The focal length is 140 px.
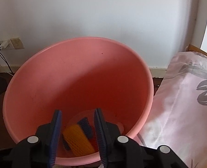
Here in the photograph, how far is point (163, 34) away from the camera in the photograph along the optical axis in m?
0.63

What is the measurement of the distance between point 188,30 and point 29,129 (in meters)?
0.75

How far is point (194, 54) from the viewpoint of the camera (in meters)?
0.24

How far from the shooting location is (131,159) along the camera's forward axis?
2.61 inches

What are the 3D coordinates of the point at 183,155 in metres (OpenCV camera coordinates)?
(0.109, 0.091, 0.145)

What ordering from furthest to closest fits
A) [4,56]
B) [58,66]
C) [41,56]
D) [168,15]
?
[4,56] > [168,15] > [58,66] > [41,56]

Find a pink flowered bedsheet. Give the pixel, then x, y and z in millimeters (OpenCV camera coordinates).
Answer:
(192, 109), at (137, 39, 183)

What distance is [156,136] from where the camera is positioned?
0.16m

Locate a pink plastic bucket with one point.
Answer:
[77,72]

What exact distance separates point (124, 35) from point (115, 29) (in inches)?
2.05

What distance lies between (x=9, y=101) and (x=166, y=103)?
233 millimetres

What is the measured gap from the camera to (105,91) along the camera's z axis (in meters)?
0.32

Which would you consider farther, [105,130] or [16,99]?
[16,99]

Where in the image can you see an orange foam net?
(77,139)

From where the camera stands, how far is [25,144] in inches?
2.69

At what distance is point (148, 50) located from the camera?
2.352 ft

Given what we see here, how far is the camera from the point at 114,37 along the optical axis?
68.6cm

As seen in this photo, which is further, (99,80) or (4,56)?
(4,56)

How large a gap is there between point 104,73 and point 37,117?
165 mm

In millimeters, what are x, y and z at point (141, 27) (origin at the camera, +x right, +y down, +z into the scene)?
(191, -261, 623)
